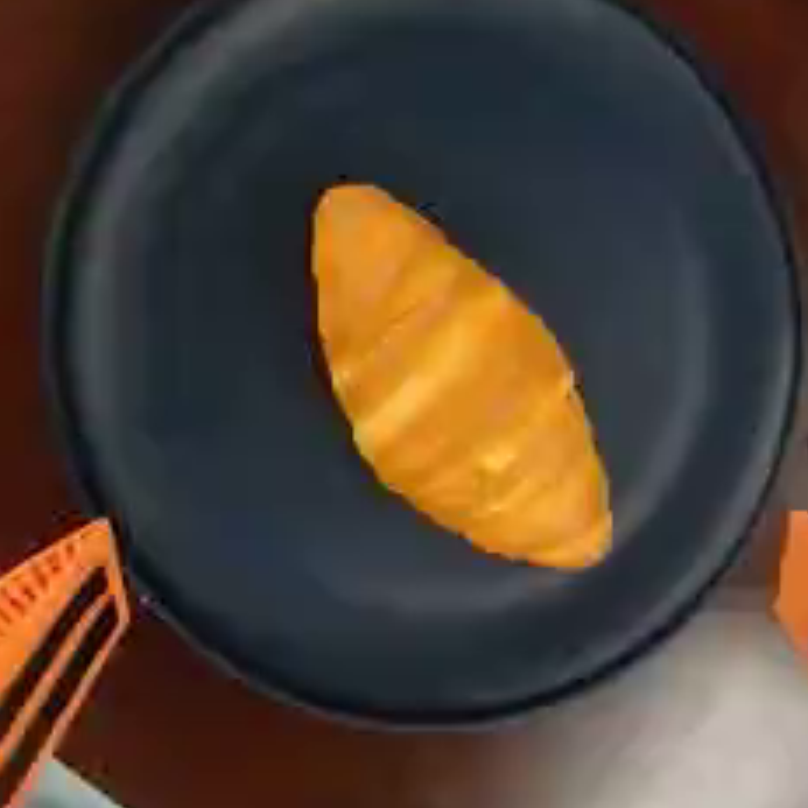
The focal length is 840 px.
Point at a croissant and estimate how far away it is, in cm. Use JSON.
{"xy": [452, 379], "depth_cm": 23.7}
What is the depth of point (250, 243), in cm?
26.0
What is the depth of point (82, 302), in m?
0.240
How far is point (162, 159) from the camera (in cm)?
24.7
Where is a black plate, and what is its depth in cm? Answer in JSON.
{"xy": [473, 78], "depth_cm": 27.8}
